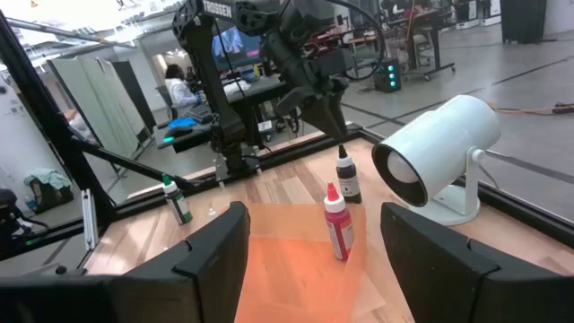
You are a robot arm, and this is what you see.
(1) For alignment with the small bottle at (337, 214), is a left correction of the hand required? Yes or no?
Solution: no
(2) how far in front of the tool tip is the orange tray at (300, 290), along the approach
[metres] Reply in plain English.
Solution: Around 0.210 m forward.
(3) in the cam frame, jaws up or down toward the orange tray
Reply in plain English.
Solution: Direction: down.
(4) Would a 0.1 m advance of the TCP along its approach vector fall short of the small bottle at (337, 214)? Yes or no?
Solution: yes
